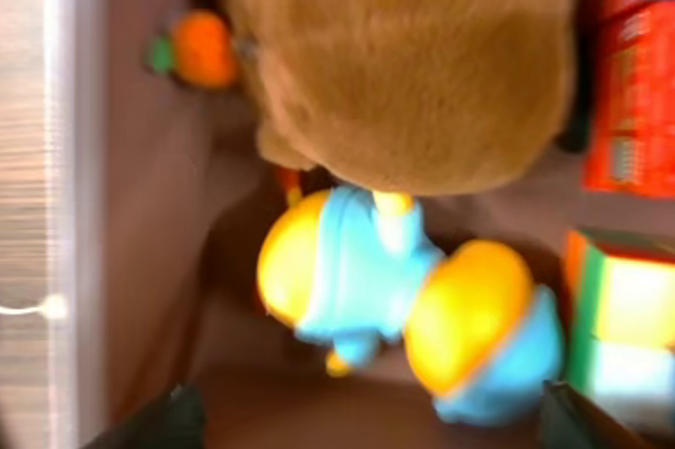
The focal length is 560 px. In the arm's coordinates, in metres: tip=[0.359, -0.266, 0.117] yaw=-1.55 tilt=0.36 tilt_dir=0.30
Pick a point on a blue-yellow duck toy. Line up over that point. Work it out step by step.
Blue-yellow duck toy: at (365, 287)
Spot straight below the gripper: (400, 291)
Gap right in the image ~ -0.010 m
Gap up in the image ~ 0.001 m
Image right, in the arm's axes = (cos(yaw), sin(yaw)) = (cos(-1.55), sin(-1.55)) = (0.021, -1.000)
Image up, in the arm's axes = (-sin(yaw), cos(yaw)) = (1.000, 0.021)
Move = gap right * image right + gap up * image up = -0.010 * (0.021, -1.000) + 0.001 * (1.000, 0.021) = (0.001, 0.010) m
New position = tip + move = (0.359, -0.266) + (0.001, 0.010) = (0.360, -0.256) m
Length of the move = sqrt(0.001**2 + 0.010**2) = 0.010 m
Lined up already (within 0.02 m)? 0.010 < 0.02, so yes
